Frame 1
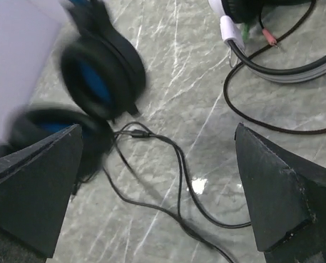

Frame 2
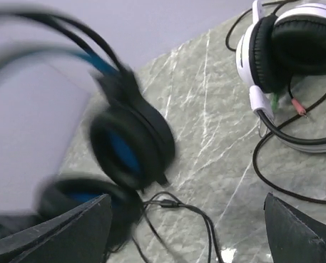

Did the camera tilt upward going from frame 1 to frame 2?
Yes
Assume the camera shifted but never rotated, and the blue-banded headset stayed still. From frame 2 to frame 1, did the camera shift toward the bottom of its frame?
Yes
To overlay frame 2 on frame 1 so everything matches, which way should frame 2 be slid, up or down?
Up
